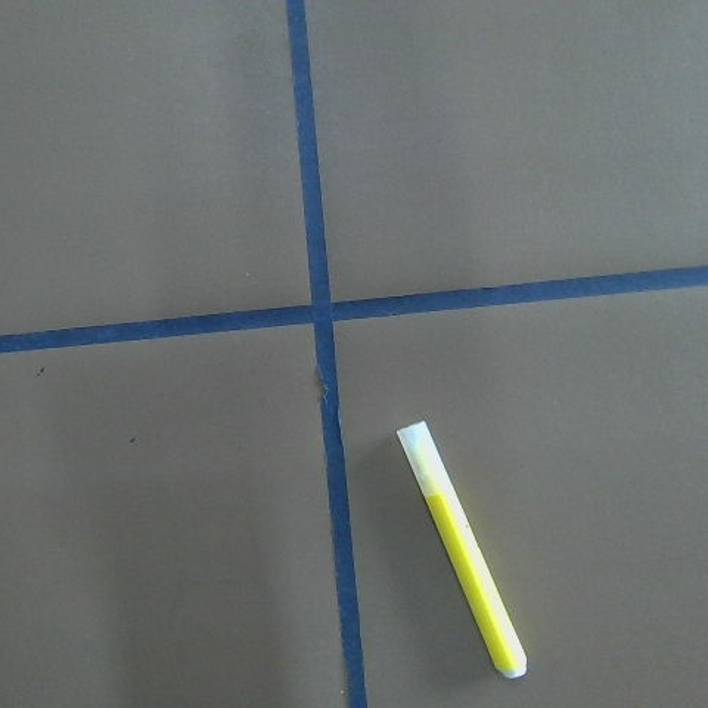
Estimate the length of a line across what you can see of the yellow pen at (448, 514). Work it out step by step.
Physical span ≈ 13.3 cm
Opposite edges: (411, 426), (516, 676)
Apparent span = √((516 − 411)² + (676 − 426)²) = 271 px
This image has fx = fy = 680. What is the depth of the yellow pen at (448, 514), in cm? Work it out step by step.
Distance = focal length × physical span ÷ apparent span = 680 × 13.3 ÷ 271 = 33.4 cm
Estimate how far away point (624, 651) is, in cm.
34.3
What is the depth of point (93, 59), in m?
0.390
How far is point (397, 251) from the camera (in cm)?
36.6
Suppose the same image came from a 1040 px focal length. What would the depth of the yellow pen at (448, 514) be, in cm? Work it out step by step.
Distance = focal length × physical span ÷ apparent span = 1040 × 13.3 ÷ 271 = 51.0 cm
